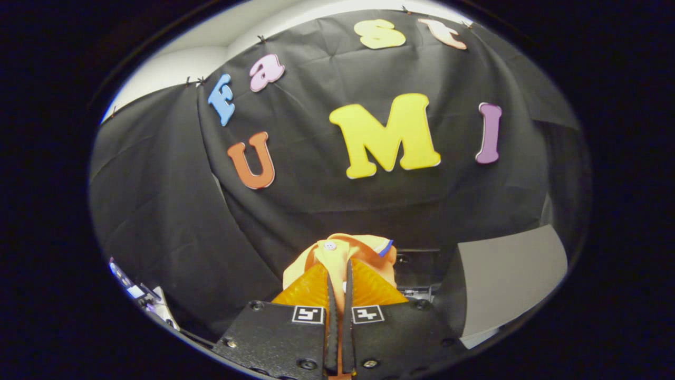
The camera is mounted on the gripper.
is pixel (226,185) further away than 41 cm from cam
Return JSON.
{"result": true}
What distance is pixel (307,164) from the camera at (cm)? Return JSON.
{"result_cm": 69.5}
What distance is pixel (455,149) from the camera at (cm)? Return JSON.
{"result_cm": 51.9}
